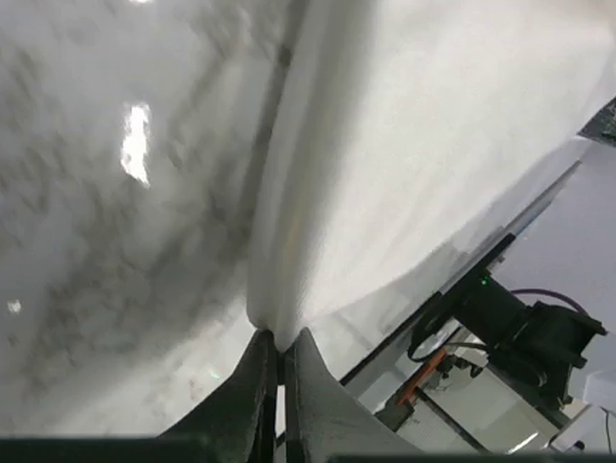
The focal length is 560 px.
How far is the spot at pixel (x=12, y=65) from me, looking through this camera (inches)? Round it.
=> 2 in
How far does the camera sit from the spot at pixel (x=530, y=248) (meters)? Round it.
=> 0.91 m
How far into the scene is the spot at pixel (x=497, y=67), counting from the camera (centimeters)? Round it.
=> 16 cm
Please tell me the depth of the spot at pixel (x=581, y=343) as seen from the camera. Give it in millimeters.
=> 562 mm
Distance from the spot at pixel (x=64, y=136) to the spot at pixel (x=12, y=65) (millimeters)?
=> 13 mm
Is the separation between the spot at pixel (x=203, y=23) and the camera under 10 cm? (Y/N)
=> Y
